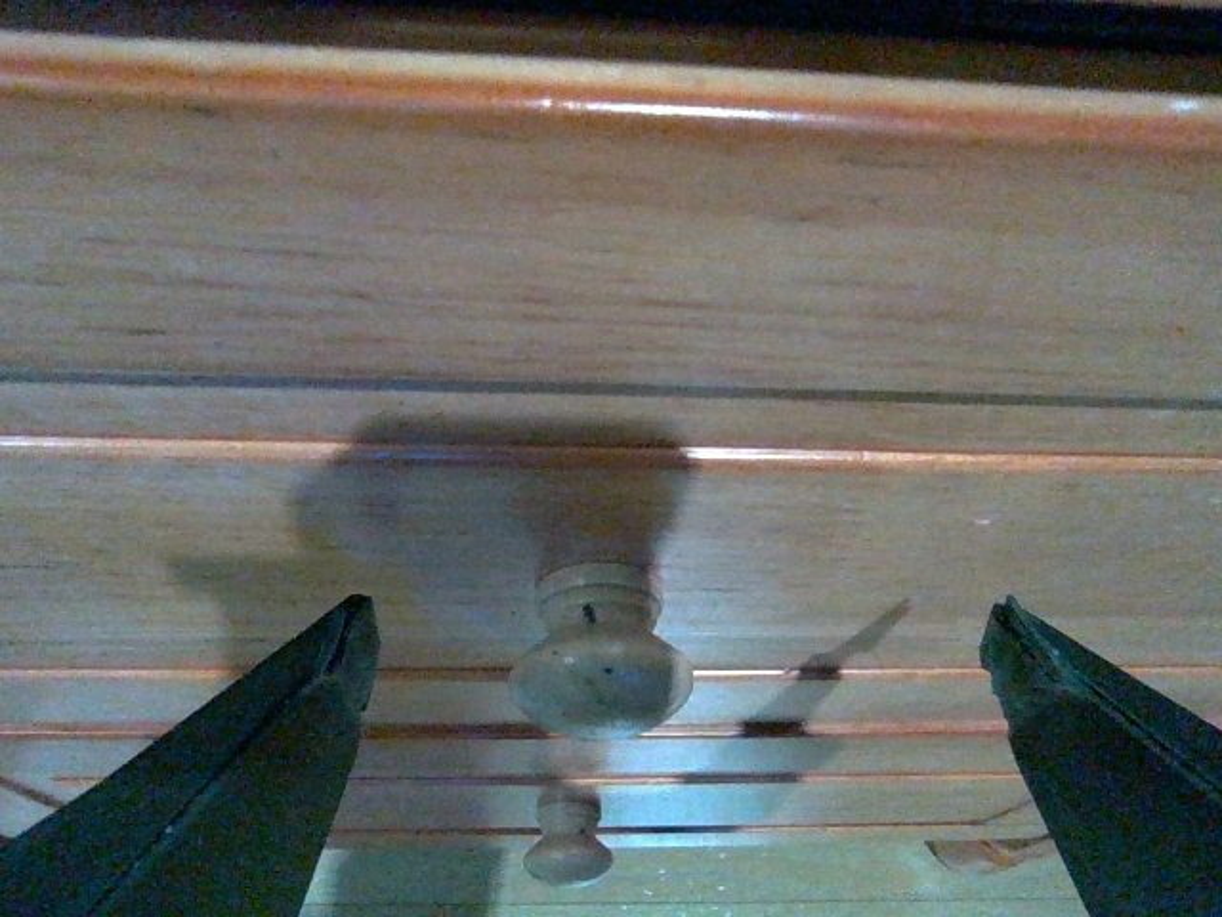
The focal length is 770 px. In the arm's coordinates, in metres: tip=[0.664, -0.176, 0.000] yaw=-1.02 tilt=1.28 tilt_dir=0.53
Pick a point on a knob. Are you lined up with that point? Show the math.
Knob: at (596, 665)
Where the gripper would land if it went straight down: (677, 629)
Error right in the image ≈ -0.011 m
Error up in the image ≈ -0.008 m
Image right, in the arm's axes = (cos(yaw), sin(yaw)) = (cos(-1.02), sin(-1.02)) = (0.523, -0.852)
Image up, in the arm's axes = (-sin(yaw), cos(yaw)) = (0.852, 0.523)
Move = error right × image right + error up × image up = -0.011 × (0.523, -0.852) + (-0.008) × (0.852, 0.523) = (-0.013, 0.005) m
Goal = tip + move = (0.664, -0.176) + (-0.013, 0.005) = (0.651, -0.171) m
Length of the move = √((-0.013)² + 0.005²) = 0.014 m
Lined up (within 0.02 m)? 0.014 < 0.02, so yes
